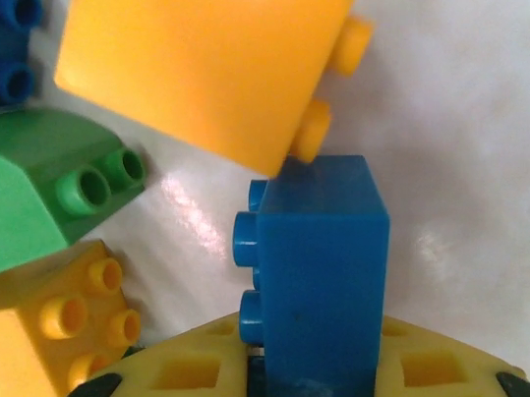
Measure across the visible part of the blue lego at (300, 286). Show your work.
Actual size ~ 2.0 cm
Opposite edges: (256, 286), (383, 286)
Apparent size = 383 - 256 = 127 px
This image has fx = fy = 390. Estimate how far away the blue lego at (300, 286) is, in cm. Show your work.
Depth = focal length * actual size / apparent size = 390 * 2.0 / 127 = 6.1 cm
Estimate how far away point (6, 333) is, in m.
0.08
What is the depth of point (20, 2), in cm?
8.1
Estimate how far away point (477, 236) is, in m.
0.10
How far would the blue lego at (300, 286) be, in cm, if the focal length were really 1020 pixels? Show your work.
Depth = focal length * actual size / apparent size = 1020 * 2.0 / 127 = 16.1 cm
